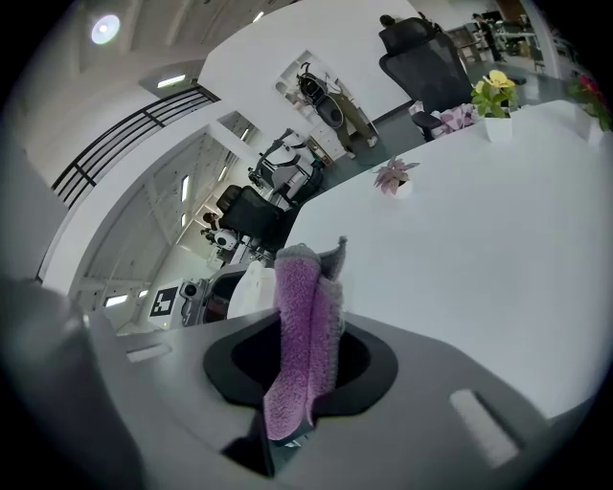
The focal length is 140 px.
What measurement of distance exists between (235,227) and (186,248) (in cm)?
394.8

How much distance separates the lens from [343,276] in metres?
0.304

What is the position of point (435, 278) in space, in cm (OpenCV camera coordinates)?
(19.3, 5.8, 16.8)

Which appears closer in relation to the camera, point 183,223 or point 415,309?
point 415,309

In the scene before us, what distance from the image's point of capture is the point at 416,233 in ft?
0.755

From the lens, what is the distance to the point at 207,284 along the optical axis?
209 millimetres

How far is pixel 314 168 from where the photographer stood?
8.438 ft

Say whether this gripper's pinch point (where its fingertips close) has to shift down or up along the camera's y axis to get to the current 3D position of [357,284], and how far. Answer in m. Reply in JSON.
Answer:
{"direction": "down", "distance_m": 0.037}

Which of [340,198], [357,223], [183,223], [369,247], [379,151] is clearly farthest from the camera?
[183,223]

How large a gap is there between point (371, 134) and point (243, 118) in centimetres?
434.0

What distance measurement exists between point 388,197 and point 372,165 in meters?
1.824

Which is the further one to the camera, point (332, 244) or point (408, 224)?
point (332, 244)

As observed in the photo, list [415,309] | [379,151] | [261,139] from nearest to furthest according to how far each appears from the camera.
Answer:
[415,309] → [379,151] → [261,139]

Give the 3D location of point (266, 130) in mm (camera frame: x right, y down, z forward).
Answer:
(-882, -2506, 2840)

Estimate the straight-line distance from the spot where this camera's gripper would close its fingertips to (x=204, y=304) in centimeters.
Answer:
17.8

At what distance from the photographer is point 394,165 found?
263 millimetres

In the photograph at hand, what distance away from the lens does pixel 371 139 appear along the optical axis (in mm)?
1878

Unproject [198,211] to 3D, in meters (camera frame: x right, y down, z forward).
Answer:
(-3.677, -0.935, 4.332)

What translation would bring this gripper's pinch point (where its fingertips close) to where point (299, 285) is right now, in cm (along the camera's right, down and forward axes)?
(0.4, -2.8, -3.2)

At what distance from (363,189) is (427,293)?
0.331 m

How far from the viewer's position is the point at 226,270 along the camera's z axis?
215mm

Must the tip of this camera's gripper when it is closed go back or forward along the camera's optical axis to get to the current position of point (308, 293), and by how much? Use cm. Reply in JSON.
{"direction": "back", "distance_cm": 3.2}

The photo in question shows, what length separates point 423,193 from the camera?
251 millimetres

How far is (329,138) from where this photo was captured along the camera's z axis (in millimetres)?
2323

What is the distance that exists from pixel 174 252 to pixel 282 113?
16.192 feet

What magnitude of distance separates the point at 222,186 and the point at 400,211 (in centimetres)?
607.5
